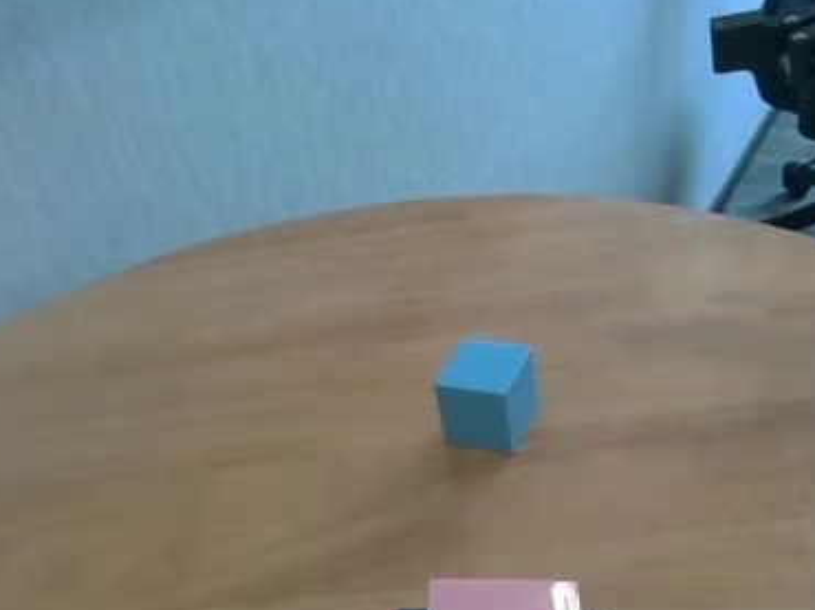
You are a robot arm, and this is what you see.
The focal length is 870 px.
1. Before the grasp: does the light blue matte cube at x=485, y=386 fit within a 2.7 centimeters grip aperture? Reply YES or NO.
NO.
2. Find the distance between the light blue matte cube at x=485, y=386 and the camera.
32.2 centimeters or so.
